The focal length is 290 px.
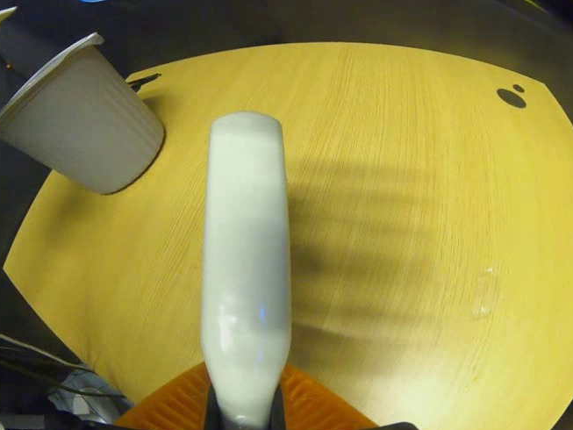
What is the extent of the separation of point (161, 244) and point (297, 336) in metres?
0.201

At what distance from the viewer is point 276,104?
36.8 cm

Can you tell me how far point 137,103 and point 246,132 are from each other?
1.061ft

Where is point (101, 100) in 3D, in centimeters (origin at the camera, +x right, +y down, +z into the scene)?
(-21.9, -17.3, 26.7)

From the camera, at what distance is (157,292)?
0.922 feet

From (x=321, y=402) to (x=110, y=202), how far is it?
43.0 cm

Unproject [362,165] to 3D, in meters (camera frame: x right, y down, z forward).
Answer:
(0.082, -0.060, 0.286)

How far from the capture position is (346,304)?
0.736 ft

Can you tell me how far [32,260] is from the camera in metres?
0.397

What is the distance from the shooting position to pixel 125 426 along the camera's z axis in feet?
0.183

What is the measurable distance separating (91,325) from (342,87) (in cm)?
51.0

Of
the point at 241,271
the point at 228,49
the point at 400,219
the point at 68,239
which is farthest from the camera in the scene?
the point at 228,49

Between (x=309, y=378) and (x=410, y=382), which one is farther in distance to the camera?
(x=410, y=382)

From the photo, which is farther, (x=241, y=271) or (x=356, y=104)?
(x=356, y=104)

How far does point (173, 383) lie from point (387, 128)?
0.332 m

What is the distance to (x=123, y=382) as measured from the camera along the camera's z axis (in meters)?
0.233

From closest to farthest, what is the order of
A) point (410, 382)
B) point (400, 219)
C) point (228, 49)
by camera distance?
point (410, 382) < point (400, 219) < point (228, 49)

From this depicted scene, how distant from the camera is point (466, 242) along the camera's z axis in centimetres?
22.0

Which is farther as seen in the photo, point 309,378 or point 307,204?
point 307,204

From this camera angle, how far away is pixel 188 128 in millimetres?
400

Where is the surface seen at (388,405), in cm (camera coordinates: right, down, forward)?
(9.5, 17.3, 17.1)

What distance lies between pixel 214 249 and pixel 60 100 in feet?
0.997

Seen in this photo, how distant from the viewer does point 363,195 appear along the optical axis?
0.885ft
